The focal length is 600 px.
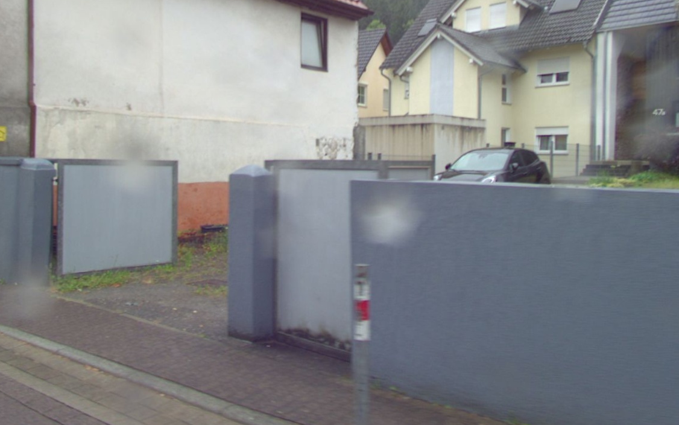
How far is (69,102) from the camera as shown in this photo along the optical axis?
343 inches

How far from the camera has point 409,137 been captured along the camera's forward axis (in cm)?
1656

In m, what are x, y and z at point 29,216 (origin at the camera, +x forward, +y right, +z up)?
(7.11, -3.82, -0.05)

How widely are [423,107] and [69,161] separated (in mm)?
21340

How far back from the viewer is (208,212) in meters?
10.9

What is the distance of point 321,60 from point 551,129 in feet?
56.6

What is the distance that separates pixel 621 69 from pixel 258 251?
22.0 meters

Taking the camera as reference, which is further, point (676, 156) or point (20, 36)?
point (676, 156)

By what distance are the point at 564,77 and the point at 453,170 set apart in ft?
50.2

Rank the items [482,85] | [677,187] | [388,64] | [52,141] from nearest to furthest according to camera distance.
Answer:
1. [52,141]
2. [677,187]
3. [482,85]
4. [388,64]

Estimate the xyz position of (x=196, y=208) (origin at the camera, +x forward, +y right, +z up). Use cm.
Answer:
(1069, -258, 7)

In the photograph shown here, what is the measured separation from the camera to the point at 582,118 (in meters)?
26.6

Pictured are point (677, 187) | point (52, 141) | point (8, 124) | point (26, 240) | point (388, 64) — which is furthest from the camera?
point (388, 64)

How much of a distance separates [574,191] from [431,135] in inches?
236

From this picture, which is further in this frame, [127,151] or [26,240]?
[127,151]

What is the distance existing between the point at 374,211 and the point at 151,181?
533 cm

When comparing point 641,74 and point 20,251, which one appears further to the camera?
point 641,74

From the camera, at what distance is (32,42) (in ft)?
26.8

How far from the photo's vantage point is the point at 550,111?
27.5 metres

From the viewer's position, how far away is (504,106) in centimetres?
2797

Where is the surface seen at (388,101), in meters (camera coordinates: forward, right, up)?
(33.12, 2.68, 5.96)

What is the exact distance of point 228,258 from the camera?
382 inches

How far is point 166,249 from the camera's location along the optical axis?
8710 millimetres
